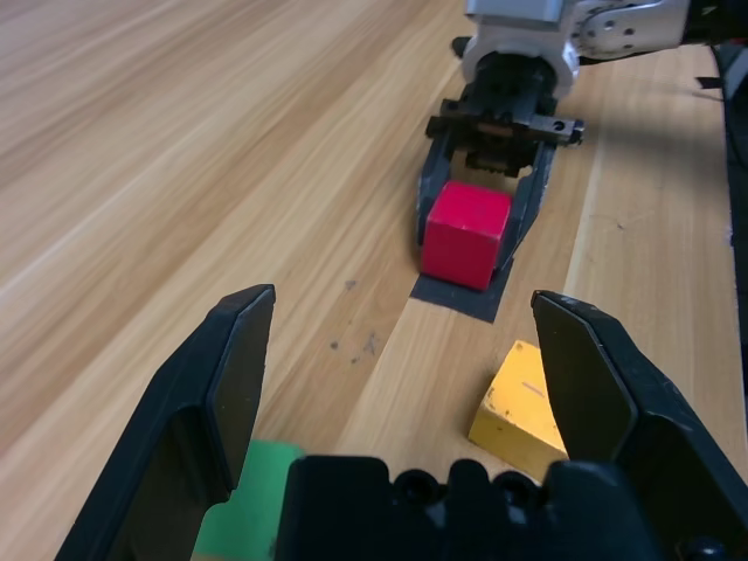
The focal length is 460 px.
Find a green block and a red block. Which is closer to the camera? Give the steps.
Green block: at (241, 514), depth ≈ 15.4 cm
Red block: at (465, 233), depth ≈ 24.1 cm
Depths: 15.4 < 24.1
Closer: green block
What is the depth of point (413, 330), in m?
0.25
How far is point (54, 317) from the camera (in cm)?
26.1
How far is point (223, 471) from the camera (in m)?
0.08
